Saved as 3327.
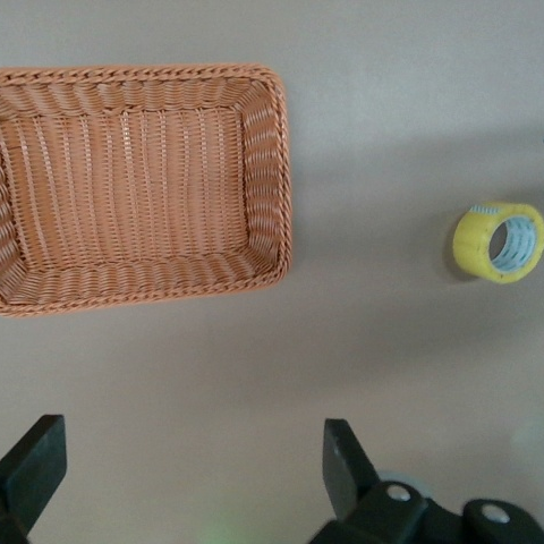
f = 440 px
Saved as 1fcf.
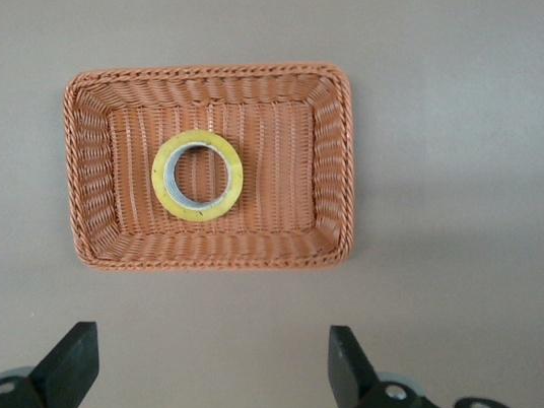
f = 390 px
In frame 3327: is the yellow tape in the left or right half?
Right
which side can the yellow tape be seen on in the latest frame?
Left
